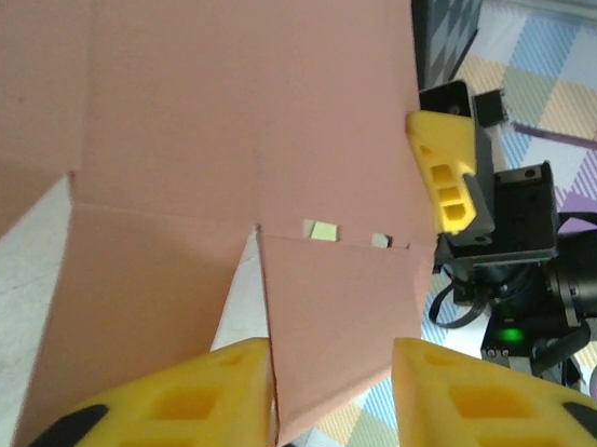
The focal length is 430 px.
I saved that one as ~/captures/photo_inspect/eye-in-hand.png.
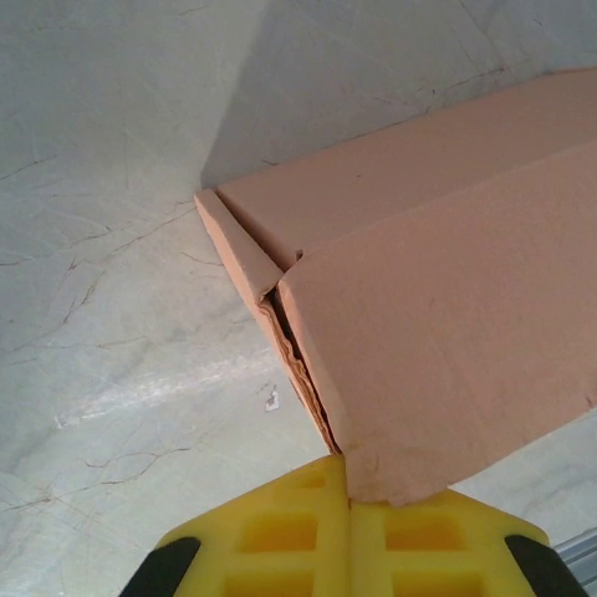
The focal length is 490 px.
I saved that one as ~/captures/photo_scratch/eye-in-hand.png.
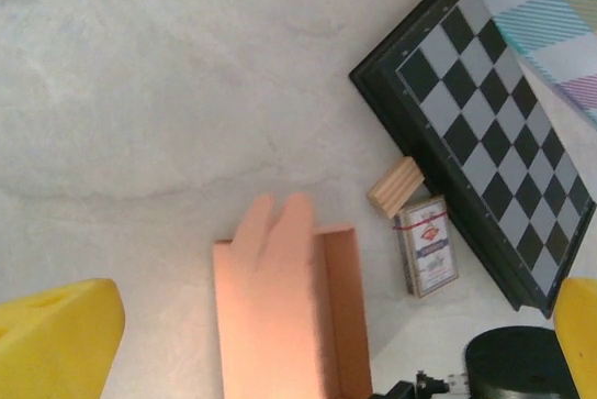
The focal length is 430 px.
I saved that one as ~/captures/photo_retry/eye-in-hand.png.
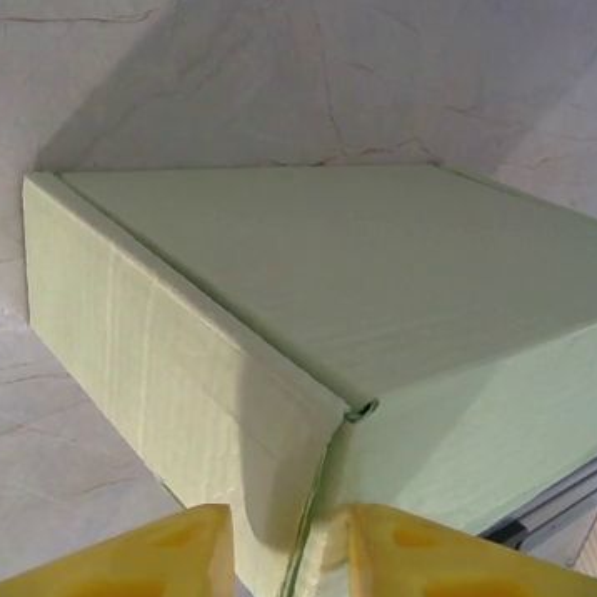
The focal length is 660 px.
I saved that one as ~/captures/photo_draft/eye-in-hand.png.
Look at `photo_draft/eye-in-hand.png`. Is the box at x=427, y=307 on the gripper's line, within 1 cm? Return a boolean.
false
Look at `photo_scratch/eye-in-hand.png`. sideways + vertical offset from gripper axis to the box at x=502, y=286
2.5 cm right and 3.9 cm up, then it's aligned.
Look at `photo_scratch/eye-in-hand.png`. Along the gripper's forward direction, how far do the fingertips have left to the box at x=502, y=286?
0.5 cm ahead.
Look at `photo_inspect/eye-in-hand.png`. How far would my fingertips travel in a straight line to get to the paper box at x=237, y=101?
Roughly 6.3 cm.
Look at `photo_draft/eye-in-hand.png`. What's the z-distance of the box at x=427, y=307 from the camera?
Roughly 11.3 cm.
